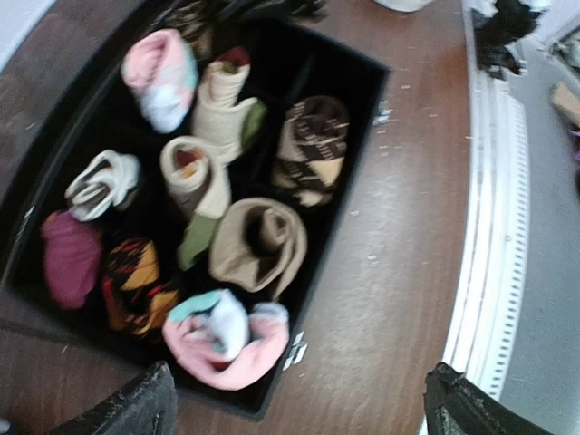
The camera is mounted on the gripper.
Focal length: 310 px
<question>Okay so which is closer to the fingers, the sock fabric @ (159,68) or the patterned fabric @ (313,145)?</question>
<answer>the patterned fabric</answer>
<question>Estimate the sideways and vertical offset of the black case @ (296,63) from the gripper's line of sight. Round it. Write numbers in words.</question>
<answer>left: one centimetre, up: thirteen centimetres</answer>
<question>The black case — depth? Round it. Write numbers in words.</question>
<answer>thirty-one centimetres</answer>
